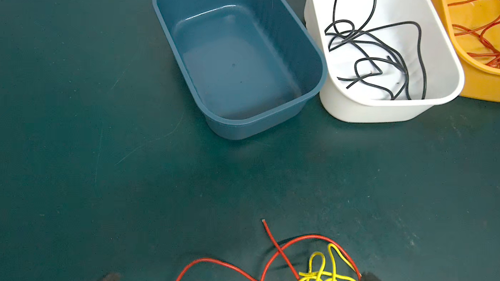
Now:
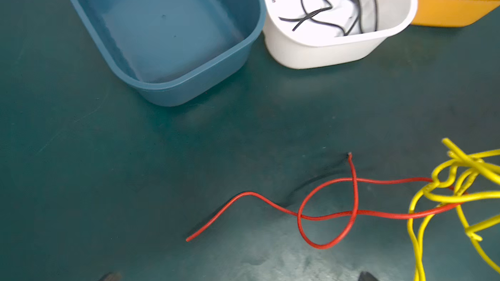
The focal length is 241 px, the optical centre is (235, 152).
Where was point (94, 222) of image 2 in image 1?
[155, 230]
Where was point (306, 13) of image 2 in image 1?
[358, 75]
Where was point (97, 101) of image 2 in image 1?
[171, 127]
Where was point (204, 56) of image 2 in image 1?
[264, 101]
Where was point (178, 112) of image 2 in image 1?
[237, 145]
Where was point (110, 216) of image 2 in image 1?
[169, 227]
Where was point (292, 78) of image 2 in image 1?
[341, 129]
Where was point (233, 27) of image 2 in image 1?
[292, 81]
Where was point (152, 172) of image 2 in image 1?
[209, 194]
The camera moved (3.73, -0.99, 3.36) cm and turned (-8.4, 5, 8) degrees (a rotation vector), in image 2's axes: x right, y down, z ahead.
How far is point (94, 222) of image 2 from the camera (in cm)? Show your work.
Same point in image 1: (155, 230)
Lens distortion: small
With the camera's turn undone = (155, 230) rotated by (8.4, -5, -8) degrees = (144, 206)
Disparity in x = 144 - 94 = 50 px
Pixels from centre = 144 - 235 = -91 px
Depth = (focal length × move right - pixels from centre × move ahead) / disparity = (241 × 3.73 - (-91) × 3.36) / 50 = (898.93 - (-305.76)) / 50 = 1204.69 / 50 = 24.1 cm
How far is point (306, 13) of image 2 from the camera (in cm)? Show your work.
Same point in image 1: (358, 75)
Lens distortion: small, but non-square pixels can throw off triangulation
Estimated depth ≈ 31.7 cm
